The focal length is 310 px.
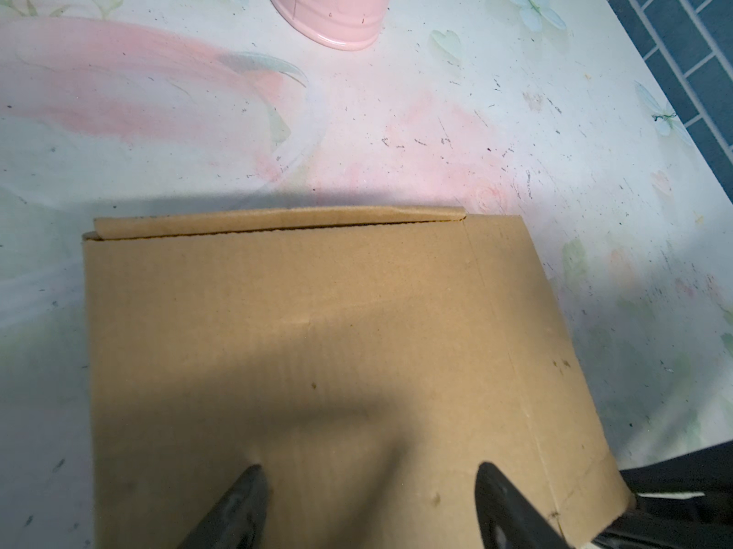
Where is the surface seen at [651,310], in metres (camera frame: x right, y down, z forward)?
(0.267, 0.033, 0.284)

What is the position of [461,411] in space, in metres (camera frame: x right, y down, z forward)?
(0.038, 0.052, 0.120)

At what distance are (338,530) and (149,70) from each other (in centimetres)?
23.7

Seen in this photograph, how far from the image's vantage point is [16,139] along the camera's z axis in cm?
15.1

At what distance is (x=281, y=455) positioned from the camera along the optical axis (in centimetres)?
9.3

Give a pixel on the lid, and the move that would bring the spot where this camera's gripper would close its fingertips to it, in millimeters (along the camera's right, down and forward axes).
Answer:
[303, 333], offset (-23, -38, 22)

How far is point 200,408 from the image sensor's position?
92 mm

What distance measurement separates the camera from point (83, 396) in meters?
0.12

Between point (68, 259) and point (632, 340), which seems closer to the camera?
point (68, 259)

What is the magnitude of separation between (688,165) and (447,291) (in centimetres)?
50.1

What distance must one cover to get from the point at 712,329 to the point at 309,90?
442 millimetres

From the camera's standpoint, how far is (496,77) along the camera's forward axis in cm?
32.0

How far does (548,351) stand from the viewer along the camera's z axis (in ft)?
0.50

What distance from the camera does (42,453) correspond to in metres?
0.11

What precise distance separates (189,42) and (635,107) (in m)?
0.51

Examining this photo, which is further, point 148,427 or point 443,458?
point 443,458

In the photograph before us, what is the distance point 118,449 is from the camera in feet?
0.27

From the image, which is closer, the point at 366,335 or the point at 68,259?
the point at 366,335
